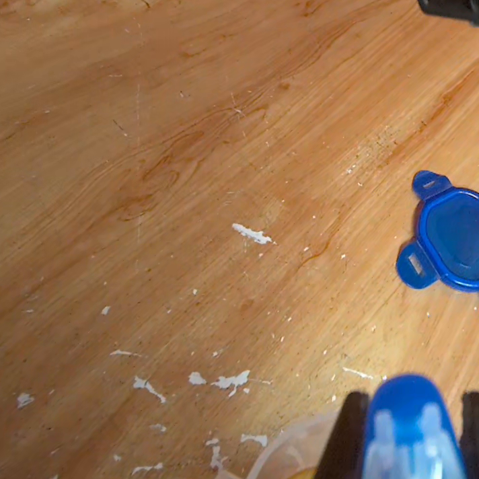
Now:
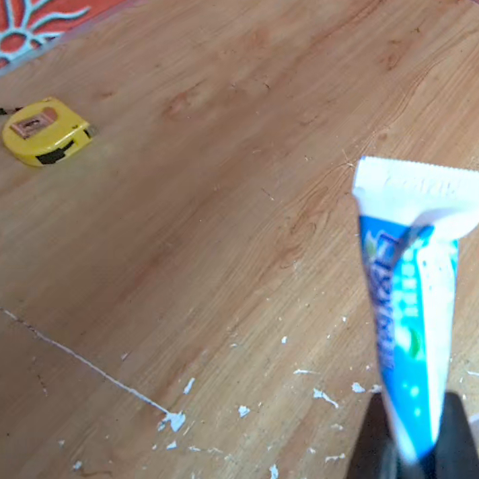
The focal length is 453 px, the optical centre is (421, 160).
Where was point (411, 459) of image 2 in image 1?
moved
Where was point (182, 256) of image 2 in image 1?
out of view
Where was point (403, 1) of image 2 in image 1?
out of view
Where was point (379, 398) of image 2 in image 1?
on the gripper
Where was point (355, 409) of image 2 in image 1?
[188, 405]
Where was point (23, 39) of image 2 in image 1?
out of view
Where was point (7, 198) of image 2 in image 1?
out of view
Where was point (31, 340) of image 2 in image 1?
out of view
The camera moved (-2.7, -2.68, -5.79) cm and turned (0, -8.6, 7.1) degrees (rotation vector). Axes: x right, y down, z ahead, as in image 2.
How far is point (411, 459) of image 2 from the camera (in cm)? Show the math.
Match in image 1: it moved, so can't triangulate
Depth ≈ 7.6 cm
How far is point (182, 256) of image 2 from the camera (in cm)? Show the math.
Match in image 1: out of view, so can't triangulate
Depth ≈ 37.3 cm
